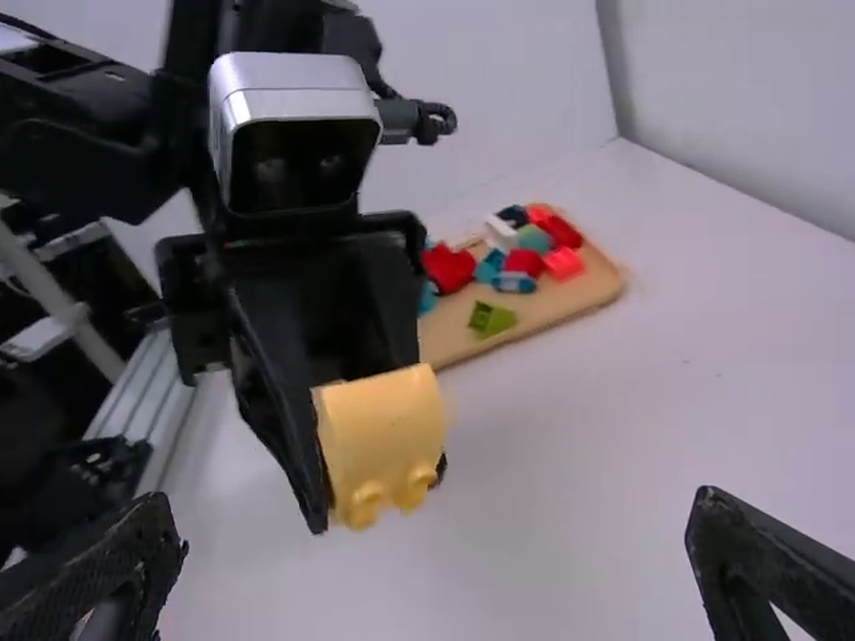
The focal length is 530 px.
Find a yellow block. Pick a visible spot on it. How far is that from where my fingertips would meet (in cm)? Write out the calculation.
Where the fingertips would meet: at (432, 518), depth ~ 9.5 cm
Yellow block: at (381, 423), depth ~ 13.7 cm
Ahead = object depth - fingertip depth = 13.7 - 9.5 = 4.2 cm
Right of the fingertips ~ -1.3 cm
Down from the fingertips ~ -1.0 cm
Distance = sqrt(ahead**2 + right**2 + down**2) = sqrt(4.2**2 + (-1.3)**2 + (-1.0)**2) = 4.5 cm
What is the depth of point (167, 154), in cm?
23.0
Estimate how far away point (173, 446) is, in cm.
56.0
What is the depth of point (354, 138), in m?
0.147
